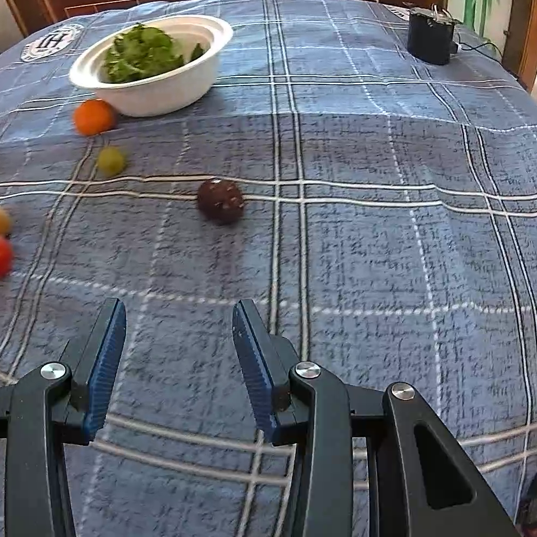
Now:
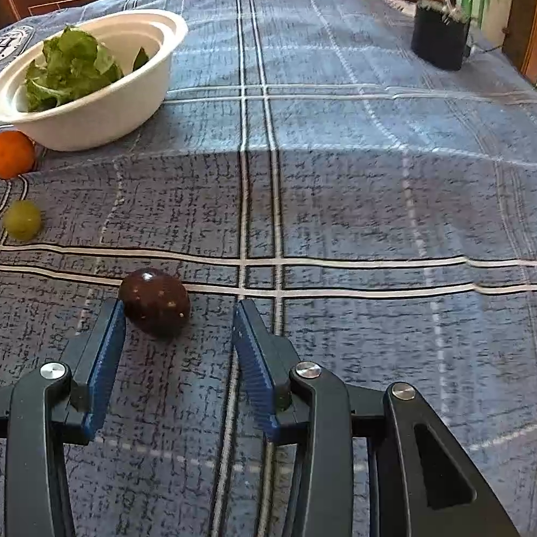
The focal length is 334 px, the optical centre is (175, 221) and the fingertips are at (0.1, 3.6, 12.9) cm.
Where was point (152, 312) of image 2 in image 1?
[221, 202]
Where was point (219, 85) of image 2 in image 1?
[253, 74]
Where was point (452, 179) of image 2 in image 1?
[426, 136]
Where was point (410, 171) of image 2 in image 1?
[393, 130]
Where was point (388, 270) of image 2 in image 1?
[377, 190]
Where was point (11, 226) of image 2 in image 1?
[104, 163]
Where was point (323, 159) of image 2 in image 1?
[330, 120]
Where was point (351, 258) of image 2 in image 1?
[350, 181]
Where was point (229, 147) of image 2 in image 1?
[265, 112]
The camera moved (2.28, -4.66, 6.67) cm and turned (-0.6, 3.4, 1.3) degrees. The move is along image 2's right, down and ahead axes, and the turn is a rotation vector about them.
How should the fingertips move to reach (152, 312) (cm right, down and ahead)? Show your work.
In image 1: (221, 202)
Lens distortion: small
Without the rotation = (221, 202) rotated by (0.6, -3.4, -1.3) degrees = (200, 198)
Disparity in y = 198 − 312 = -114 px
Pixels from centre = 198 − 221 = -23 px
Depth = (focal length × move down − pixels from centre × move ahead) / disparity = (334 × (-4.66) − (-23) × 6.67) / (-114) = (-1556.44 − (-153.41)) / (-114) = -1403.03 / (-114) = 12.3 cm
Right of the camera = (x − centre x) × depth / focal length = (152 − 175) × 12.3 / 334 = -0.8 cm
Down from the camera = (y − centre y) × depth / focal length = (312 − 221) × 12.3 / 334 = 3.4 cm
Offset = (right, down, depth) − fingertips = (-0.8, 3.4, 12.3) − (0.1, 3.6, 12.9) = (-0.9, -0.2, -0.6) cm
Would the fingertips close on that exact spot? yes
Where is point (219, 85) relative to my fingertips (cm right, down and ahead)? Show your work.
In image 1: (253, 74)
Lens distortion: too large to triangulate
Depth by eye ≈ 23.3 cm
Right of the camera ≈ 3.2 cm
Down from the camera ≈ -10.2 cm
Offset = (right, down, depth) − fingertips = (3.2, -10.2, 23.3) − (0.1, 3.6, 12.9) = (3.1, -13.8, 10.4) cm
Would the fingertips close on that exact spot? no
